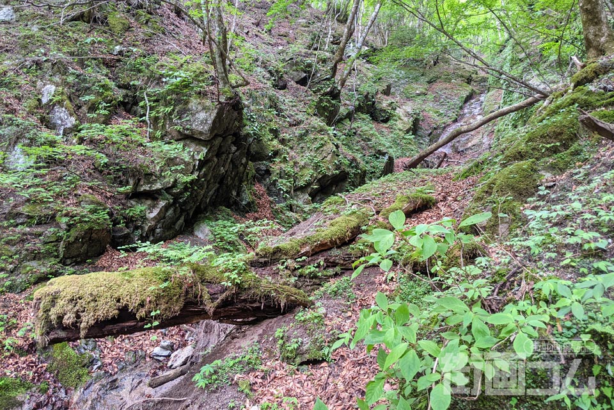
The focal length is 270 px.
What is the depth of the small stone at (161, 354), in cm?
502.7
